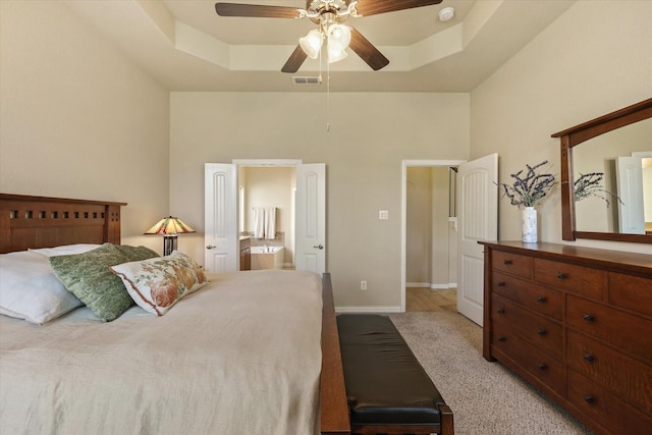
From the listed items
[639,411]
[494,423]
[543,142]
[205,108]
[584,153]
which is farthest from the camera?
[205,108]

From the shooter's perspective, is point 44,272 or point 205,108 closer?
point 44,272

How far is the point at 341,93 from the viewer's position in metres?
3.65

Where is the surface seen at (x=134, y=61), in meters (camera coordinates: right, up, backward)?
(-2.02, 1.65, -2.92)

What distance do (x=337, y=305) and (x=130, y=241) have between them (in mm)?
2512

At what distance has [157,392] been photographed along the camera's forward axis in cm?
88

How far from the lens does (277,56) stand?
10.1 ft

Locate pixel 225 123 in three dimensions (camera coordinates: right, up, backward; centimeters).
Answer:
(-133, 124, -365)

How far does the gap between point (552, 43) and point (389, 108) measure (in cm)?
171

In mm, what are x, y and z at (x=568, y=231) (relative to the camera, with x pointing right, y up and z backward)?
(1909, -112, -2164)

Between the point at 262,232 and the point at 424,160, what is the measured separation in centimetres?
436

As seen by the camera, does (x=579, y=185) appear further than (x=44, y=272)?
Yes

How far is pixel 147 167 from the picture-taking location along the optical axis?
3.17 m

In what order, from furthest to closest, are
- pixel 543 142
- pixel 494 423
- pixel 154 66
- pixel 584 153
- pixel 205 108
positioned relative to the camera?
pixel 205 108 → pixel 154 66 → pixel 543 142 → pixel 584 153 → pixel 494 423

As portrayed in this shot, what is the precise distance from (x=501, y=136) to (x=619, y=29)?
1275 millimetres

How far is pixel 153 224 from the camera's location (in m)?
3.29

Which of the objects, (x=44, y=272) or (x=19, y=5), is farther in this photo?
(x=19, y=5)

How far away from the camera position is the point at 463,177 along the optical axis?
3.55 m

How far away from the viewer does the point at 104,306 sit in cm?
129

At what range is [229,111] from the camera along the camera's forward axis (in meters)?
3.65

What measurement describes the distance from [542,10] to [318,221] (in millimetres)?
2846

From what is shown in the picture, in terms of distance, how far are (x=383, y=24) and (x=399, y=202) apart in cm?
198

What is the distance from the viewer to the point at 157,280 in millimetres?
1409
